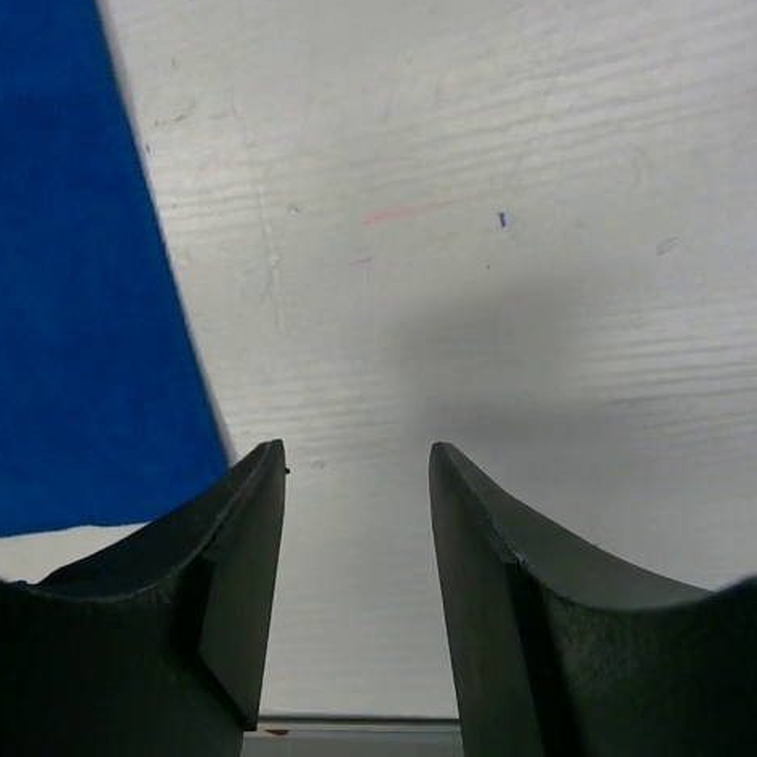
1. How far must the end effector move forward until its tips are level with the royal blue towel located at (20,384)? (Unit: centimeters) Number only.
6.6
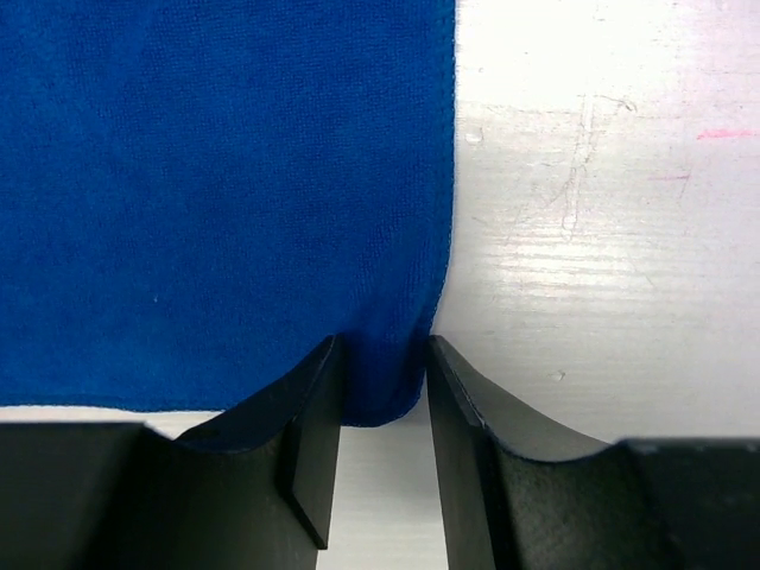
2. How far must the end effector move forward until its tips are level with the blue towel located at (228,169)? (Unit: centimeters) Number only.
3.6
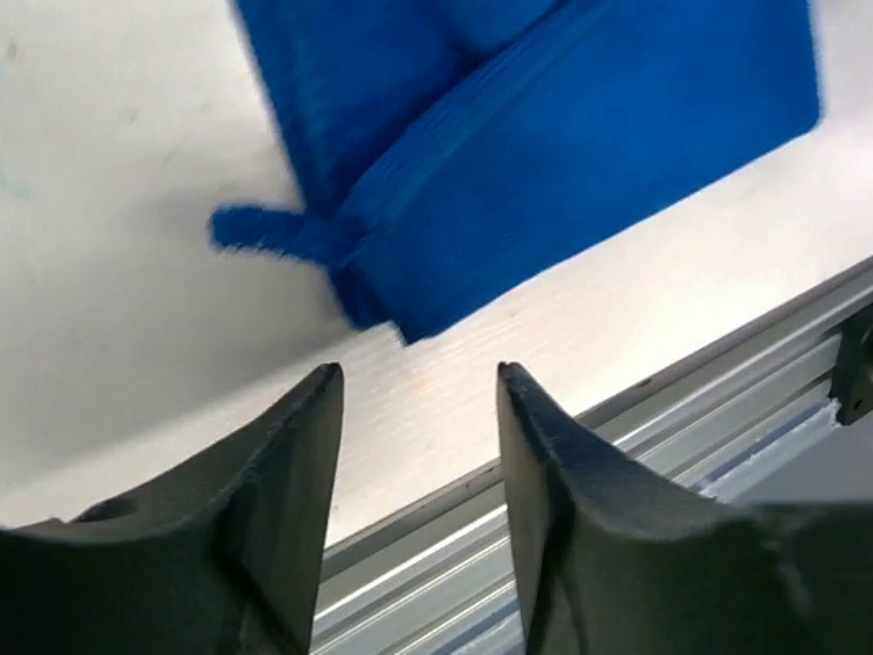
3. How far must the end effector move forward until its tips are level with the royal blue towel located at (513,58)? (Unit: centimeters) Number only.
4.6
